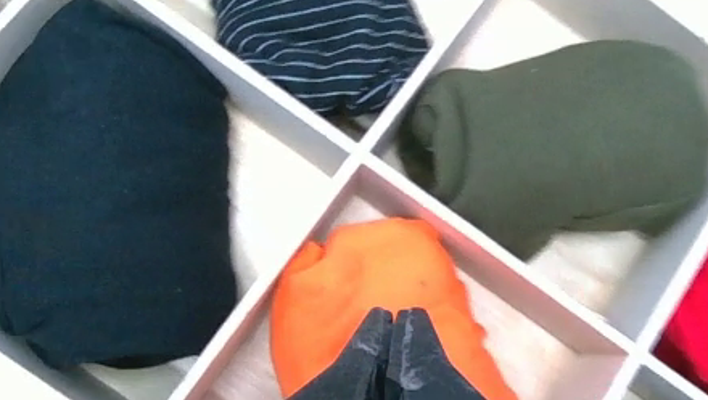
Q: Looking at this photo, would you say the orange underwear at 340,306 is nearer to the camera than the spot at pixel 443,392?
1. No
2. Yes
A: 1
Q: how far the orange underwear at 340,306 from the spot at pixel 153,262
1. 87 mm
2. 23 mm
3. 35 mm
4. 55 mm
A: 4
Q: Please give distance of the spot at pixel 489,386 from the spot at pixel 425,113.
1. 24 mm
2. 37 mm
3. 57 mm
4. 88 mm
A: 4
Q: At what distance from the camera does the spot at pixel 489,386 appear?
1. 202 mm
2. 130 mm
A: 1
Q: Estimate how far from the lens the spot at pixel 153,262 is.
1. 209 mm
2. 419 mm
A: 1
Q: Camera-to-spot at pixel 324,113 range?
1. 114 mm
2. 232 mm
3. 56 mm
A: 2
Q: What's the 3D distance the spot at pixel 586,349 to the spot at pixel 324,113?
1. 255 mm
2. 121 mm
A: 2
